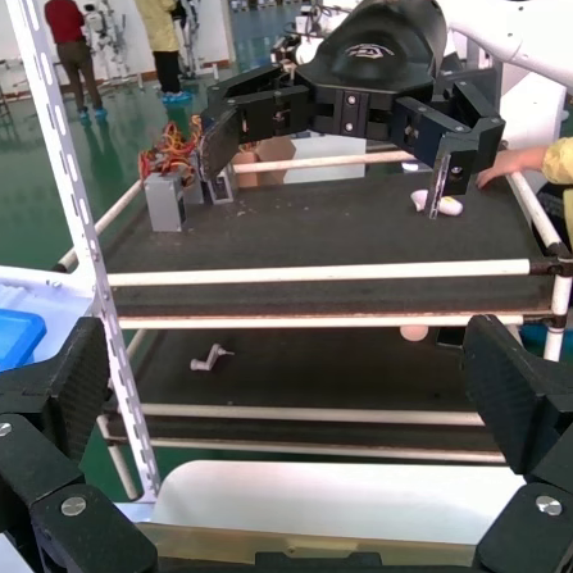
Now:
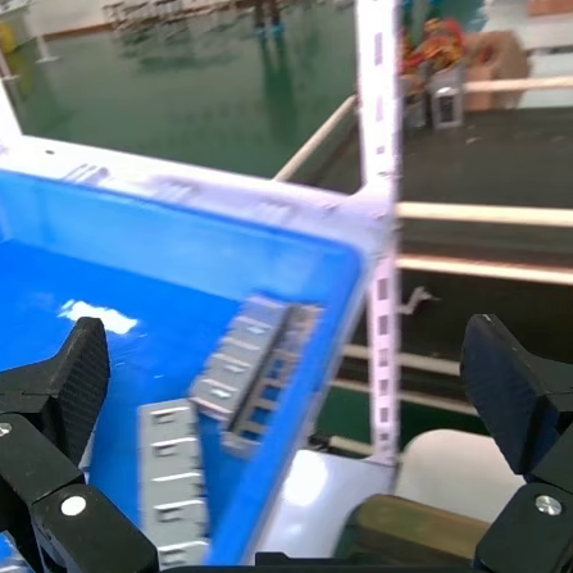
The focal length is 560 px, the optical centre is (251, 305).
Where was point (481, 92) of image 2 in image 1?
[247, 173]
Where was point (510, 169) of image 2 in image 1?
[268, 237]
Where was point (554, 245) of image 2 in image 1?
[294, 297]
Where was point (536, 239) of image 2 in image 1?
[281, 293]
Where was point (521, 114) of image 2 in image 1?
[280, 189]
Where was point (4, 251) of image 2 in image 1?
out of view
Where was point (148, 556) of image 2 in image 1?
on the gripper
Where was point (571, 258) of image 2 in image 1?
[306, 306]
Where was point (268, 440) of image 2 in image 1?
out of view
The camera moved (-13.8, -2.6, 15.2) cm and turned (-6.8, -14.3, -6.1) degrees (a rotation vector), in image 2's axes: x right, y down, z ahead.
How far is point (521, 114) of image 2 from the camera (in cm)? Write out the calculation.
In image 1: (280, 189)
Lens distortion: small
Without the rotation = (280, 189) rotated by (6.8, 14.3, 6.1) degrees = (446, 122)
Disparity in x = 446 - 521 = -75 px
Pixels from centre = 446 - 251 = 195 px
Depth = (focal length · move right - pixels from centre · move ahead) / disparity = (560 · (-13.8) - 195 · 15.2) / (-75) = (-7728 - 2964) / (-75) = -10692 / (-75) = 142.6 cm
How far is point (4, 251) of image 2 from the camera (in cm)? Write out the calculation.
In image 1: out of view, so can't triangulate
Depth ≈ 52.2 cm
